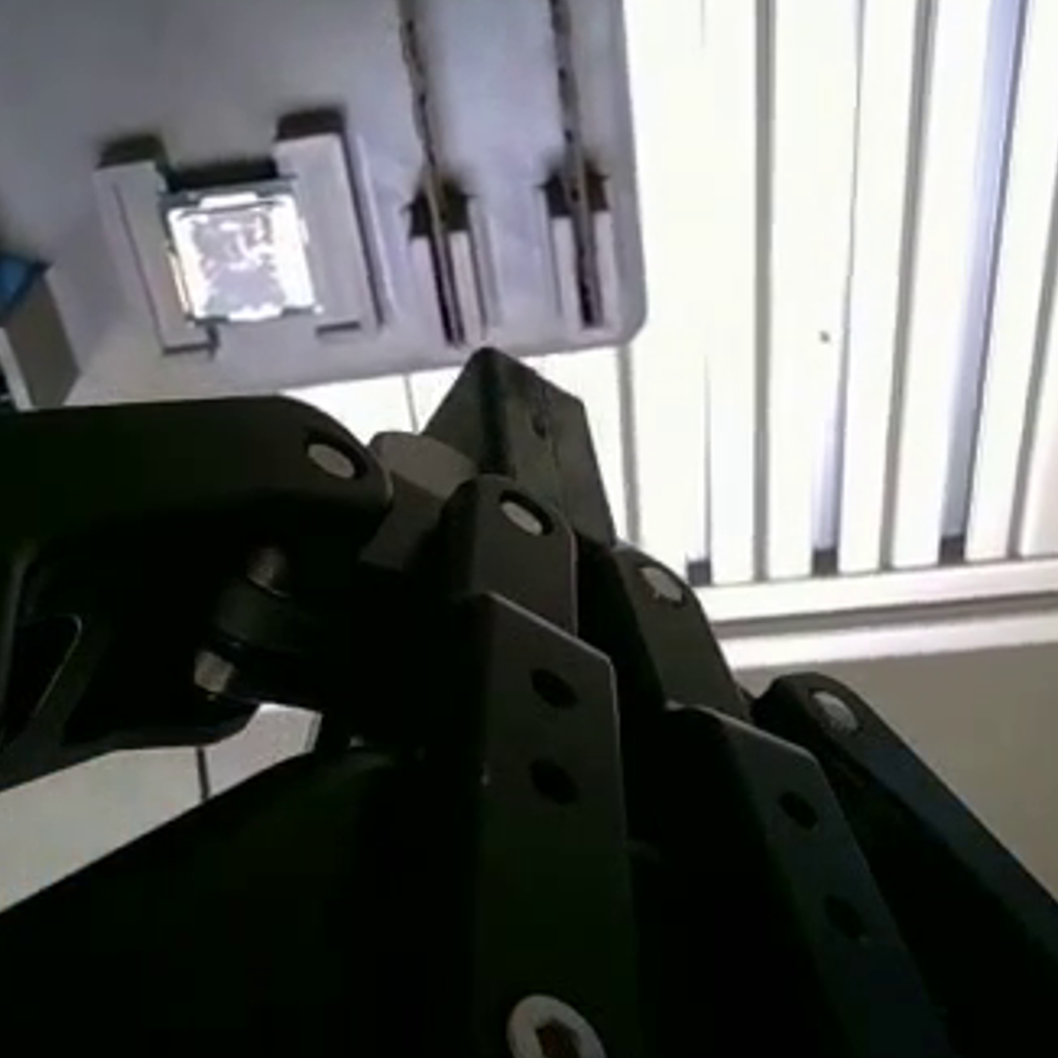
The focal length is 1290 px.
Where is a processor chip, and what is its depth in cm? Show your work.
Location: (241, 241)
Opposite edges: (173, 264), (307, 244)
Size in pixels = √((307 - 173)² + (264 - 244)²) = 135 px
Physical size ≈ 3.6 cm
Depth = focal length · physical size / size in pixels = 1290 · 3.6 / 135 = 34.4 cm
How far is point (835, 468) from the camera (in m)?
0.388
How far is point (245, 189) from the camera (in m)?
0.324
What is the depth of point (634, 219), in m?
0.336
